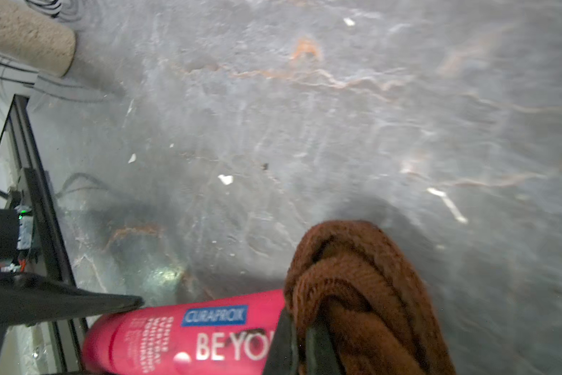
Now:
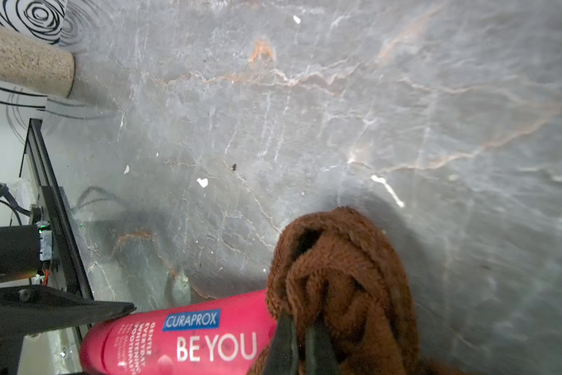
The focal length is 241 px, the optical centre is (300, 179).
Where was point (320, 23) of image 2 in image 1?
[376, 28]
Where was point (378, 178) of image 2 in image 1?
[436, 191]
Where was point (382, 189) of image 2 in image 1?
[440, 202]
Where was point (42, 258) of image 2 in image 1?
[20, 246]
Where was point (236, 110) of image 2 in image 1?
[271, 107]
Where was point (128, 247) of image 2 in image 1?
[127, 242]
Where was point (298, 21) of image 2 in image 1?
[350, 23]
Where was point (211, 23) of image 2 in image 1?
[247, 16]
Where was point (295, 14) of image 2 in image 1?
[347, 16]
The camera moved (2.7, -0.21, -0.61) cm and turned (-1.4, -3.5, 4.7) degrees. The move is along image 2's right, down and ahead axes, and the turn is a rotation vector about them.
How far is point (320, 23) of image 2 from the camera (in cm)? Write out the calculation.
Same point in image 1: (376, 28)
Lens distortion: small, but non-square pixels can throw off triangulation
Depth ≈ 11.4 cm
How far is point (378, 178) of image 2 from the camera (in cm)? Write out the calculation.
Same point in image 1: (436, 191)
Lens distortion: small
Corrected for the turn = (436, 191) rotated by (1.4, 3.5, -4.7) degrees = (456, 173)
Disparity in x = 456 - 378 = 78 px
Pixels from centre = 456 - 300 = 156 px
Depth = (focal length × move right - pixels from centre × move ahead) / disparity = (241 × 2.7 - 156 × (-0.61)) / 78 = (650.7 - (-95.16)) / 78 = 745.86 / 78 = 9.6 cm
